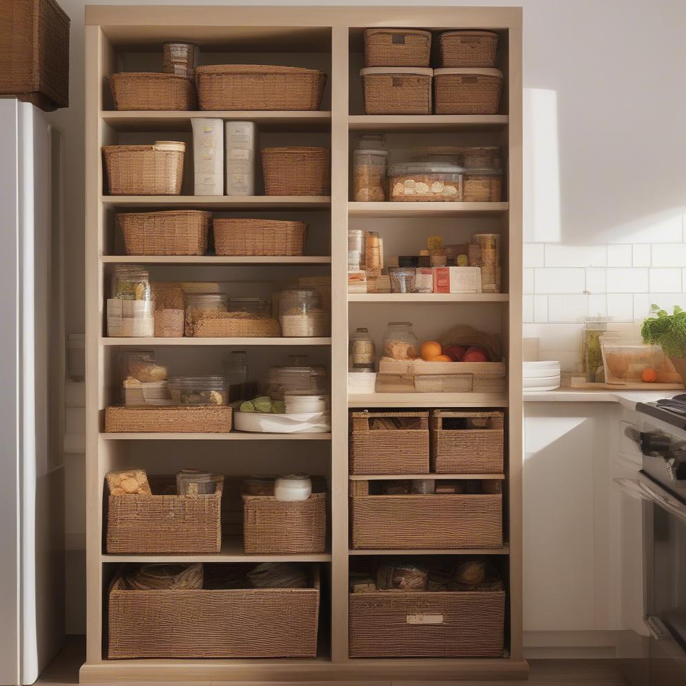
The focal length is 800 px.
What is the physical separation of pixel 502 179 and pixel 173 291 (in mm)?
1248

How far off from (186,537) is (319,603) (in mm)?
536

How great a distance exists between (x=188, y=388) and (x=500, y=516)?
120cm

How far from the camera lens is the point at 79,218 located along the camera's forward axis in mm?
3199

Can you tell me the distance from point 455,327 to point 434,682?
1.28 m

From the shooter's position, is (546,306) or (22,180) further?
(546,306)

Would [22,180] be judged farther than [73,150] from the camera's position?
No

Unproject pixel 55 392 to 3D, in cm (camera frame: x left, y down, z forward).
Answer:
(107, 18, 298)

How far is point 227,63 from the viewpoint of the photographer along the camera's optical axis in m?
3.13

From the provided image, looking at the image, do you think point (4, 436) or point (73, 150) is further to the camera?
point (73, 150)

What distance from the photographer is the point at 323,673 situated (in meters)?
2.78

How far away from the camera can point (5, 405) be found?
2680 millimetres

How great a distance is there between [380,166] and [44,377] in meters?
1.42

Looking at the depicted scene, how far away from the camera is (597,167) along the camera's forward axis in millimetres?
3215

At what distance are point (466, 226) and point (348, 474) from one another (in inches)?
43.0

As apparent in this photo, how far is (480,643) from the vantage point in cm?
281

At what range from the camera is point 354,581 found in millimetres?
2909

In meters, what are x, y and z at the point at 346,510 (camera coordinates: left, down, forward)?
(-0.01, 0.59, 2.81)

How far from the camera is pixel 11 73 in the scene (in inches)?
108

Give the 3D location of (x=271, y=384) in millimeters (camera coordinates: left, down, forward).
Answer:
(264, 153, 2945)

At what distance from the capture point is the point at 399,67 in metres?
2.82
